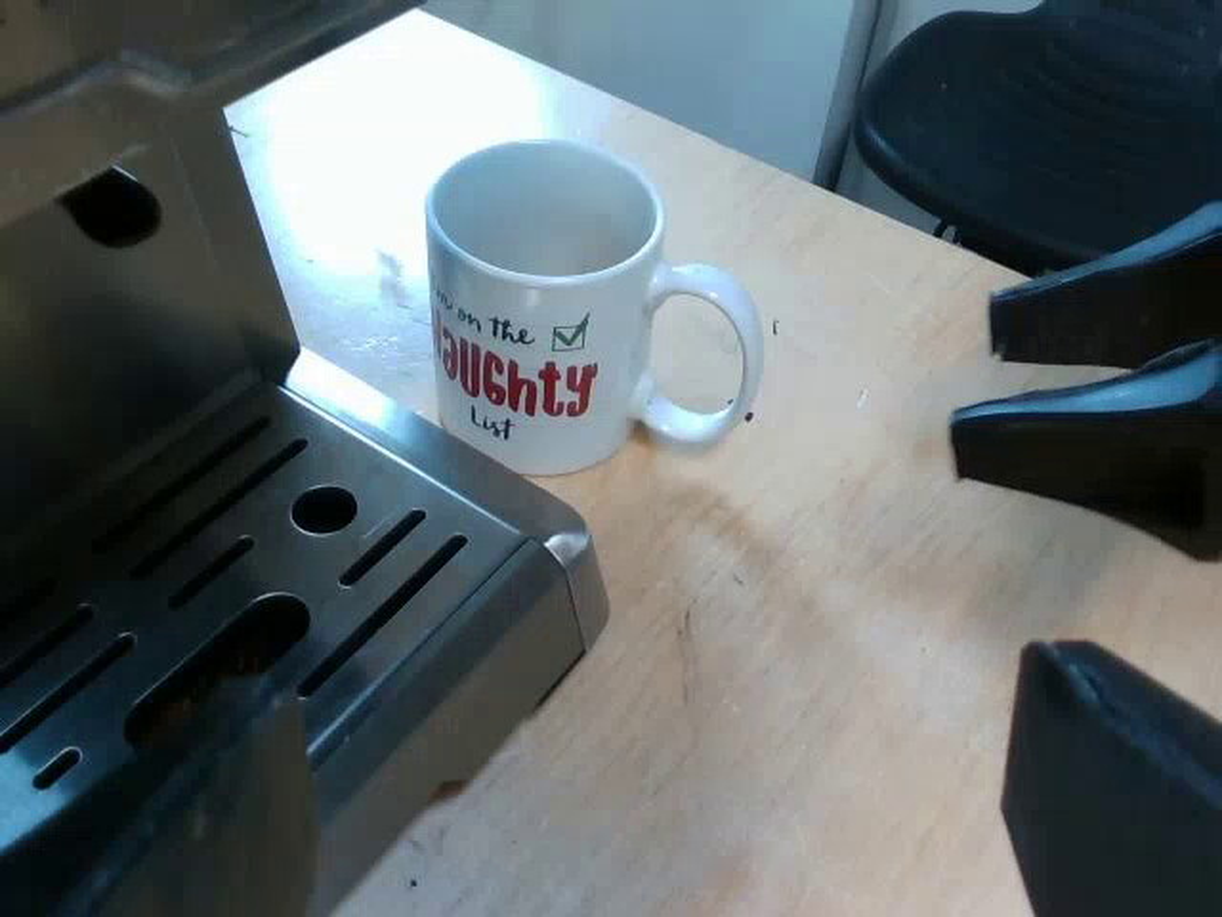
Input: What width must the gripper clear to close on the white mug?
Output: A grasp on the white mug requires a jaw opening of about 4.2 inches.
